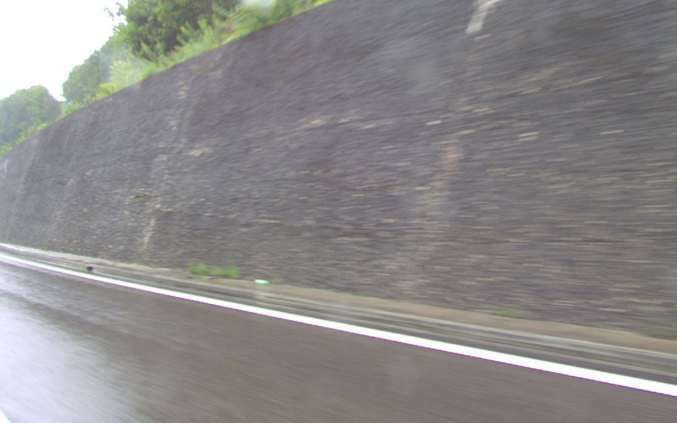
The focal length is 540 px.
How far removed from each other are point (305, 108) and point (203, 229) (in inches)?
157

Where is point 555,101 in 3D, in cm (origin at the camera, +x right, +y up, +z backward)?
(304, 149, -736)

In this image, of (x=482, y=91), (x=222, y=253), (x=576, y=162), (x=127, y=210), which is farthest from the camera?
(x=127, y=210)

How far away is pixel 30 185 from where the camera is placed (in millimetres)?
29801

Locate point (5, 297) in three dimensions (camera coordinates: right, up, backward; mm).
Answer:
(-6082, -1546, -10611)

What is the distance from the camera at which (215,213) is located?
1334cm

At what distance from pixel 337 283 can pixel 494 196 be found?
10.5 ft

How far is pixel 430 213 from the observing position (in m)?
8.42

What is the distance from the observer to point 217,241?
42.1 feet

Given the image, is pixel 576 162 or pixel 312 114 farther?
pixel 312 114

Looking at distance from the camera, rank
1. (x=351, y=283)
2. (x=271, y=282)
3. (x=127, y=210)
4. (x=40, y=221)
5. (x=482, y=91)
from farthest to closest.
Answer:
1. (x=40, y=221)
2. (x=127, y=210)
3. (x=271, y=282)
4. (x=351, y=283)
5. (x=482, y=91)

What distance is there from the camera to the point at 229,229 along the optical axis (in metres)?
12.7

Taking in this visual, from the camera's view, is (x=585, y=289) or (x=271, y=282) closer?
(x=585, y=289)

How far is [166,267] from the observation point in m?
14.3

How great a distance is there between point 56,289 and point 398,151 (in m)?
7.55

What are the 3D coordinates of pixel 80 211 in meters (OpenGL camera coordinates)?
(-9.37, 0.00, -20.90)

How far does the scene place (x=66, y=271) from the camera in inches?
634

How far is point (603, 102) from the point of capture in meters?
6.87

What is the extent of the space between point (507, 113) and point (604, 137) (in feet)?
5.06

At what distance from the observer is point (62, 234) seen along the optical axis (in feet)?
71.3

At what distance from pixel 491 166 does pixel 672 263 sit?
2807mm

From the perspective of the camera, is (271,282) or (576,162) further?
(271,282)

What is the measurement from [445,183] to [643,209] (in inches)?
116
